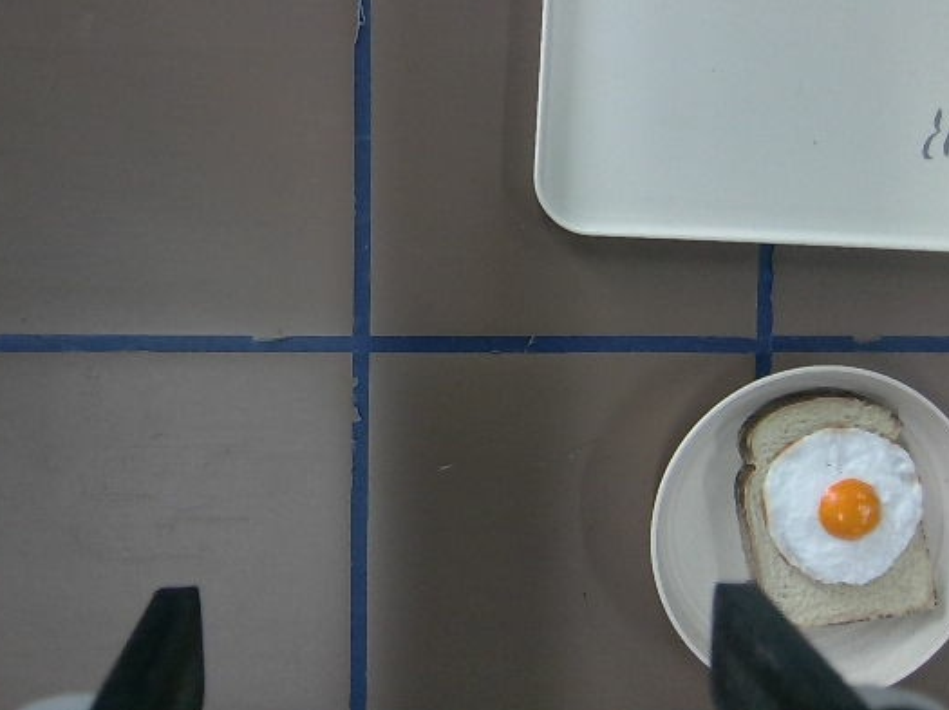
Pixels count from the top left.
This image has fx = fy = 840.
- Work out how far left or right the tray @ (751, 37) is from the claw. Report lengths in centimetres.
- Just about 19.8 cm to the right.
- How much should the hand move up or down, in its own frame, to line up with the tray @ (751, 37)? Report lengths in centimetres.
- Shift 17.6 cm up.
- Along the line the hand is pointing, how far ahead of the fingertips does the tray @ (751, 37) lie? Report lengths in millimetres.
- About 350 mm, forward only.
